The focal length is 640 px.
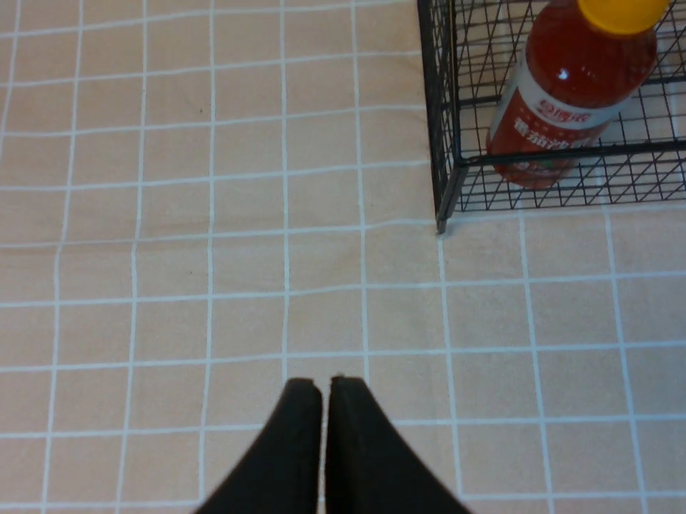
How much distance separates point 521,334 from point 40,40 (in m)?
0.380

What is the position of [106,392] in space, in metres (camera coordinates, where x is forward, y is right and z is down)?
(0.383, -0.142, 0.082)

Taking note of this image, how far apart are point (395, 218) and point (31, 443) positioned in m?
0.258

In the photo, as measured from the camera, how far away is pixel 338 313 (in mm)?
388

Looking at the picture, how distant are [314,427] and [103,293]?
33.7 centimetres

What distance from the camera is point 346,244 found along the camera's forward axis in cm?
39.9

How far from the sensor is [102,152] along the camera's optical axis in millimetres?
425

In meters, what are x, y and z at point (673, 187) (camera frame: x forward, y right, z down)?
(0.396, 0.196, -0.041)

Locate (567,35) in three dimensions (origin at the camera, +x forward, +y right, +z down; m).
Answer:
(0.257, 0.086, -0.086)

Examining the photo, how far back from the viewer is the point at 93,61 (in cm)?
44.4

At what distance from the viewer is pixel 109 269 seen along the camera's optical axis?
40.1 centimetres

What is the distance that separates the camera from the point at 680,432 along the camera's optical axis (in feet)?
1.189

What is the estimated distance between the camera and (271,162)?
416 mm

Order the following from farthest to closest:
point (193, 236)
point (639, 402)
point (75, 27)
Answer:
point (75, 27)
point (193, 236)
point (639, 402)

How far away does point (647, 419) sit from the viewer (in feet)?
1.197

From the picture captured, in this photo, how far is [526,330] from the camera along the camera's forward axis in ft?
1.246

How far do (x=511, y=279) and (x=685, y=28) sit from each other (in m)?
0.188

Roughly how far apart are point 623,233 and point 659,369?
8.1 cm

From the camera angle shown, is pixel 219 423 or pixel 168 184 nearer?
pixel 219 423

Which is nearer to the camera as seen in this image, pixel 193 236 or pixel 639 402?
pixel 639 402

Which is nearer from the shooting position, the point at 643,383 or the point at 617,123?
the point at 643,383

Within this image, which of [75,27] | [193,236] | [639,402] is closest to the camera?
[639,402]

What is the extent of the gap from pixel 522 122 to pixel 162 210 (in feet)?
0.749
